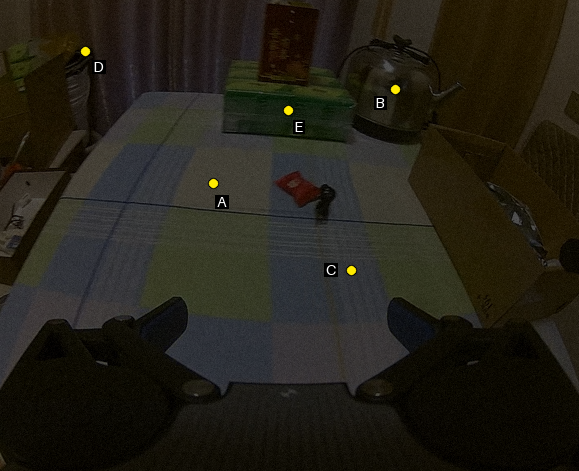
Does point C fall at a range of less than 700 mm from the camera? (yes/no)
Yes.
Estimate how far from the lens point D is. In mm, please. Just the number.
1062
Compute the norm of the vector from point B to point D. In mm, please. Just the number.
1451
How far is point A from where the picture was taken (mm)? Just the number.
468
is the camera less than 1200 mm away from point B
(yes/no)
Yes.
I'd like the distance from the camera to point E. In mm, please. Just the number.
556
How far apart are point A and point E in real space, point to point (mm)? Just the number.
215
